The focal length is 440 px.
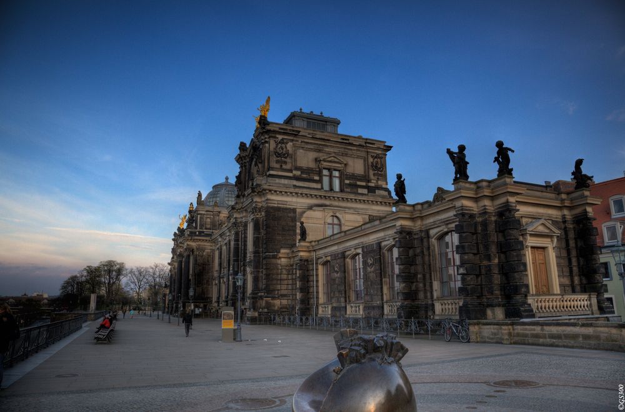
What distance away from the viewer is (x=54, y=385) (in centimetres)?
959

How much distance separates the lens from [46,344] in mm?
18000

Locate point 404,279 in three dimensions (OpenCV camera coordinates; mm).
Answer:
(4773, 3786, 22922)

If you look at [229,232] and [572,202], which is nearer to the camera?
[572,202]

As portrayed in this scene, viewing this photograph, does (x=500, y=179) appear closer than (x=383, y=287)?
Yes

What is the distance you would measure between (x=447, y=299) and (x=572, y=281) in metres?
5.79

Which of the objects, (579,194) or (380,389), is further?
(579,194)

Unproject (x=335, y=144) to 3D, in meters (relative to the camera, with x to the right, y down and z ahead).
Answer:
(2.24, -6.02, 43.50)

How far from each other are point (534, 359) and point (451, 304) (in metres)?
9.06

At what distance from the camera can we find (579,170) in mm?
21688

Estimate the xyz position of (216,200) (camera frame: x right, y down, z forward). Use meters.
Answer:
(-16.26, -0.95, 75.06)

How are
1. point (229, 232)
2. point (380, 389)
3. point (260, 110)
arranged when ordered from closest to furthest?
1. point (380, 389)
2. point (260, 110)
3. point (229, 232)

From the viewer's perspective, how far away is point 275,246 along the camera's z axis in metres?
39.2

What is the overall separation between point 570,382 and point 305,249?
92.2ft

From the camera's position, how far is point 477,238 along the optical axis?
1944cm

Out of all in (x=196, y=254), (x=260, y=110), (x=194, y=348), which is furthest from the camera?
(x=196, y=254)

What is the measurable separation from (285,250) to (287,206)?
4.12 metres

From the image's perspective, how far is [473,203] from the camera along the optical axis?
19.6m

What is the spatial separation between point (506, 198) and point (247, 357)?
1248 cm

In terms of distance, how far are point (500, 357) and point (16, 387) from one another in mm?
12170

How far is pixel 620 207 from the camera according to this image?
3531cm

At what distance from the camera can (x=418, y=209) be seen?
2350 cm

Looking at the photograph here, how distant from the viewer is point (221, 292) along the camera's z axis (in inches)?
2219
